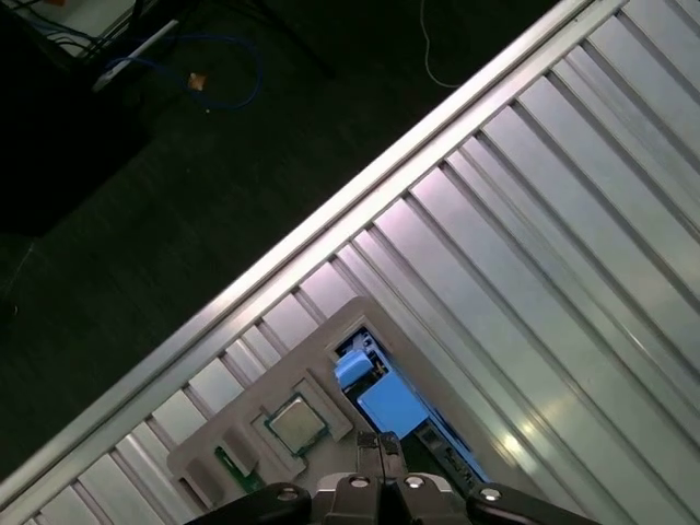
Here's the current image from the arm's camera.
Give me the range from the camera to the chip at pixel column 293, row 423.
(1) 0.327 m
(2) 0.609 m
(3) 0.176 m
1
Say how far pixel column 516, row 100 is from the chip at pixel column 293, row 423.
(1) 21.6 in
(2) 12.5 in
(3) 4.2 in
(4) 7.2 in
2
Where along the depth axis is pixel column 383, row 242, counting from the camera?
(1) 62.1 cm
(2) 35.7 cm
2
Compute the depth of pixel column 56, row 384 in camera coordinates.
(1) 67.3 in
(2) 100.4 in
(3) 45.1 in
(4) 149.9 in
3
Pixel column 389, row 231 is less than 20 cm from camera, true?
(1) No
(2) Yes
1
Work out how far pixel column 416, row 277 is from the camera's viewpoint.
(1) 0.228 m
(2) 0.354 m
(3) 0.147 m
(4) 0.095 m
2
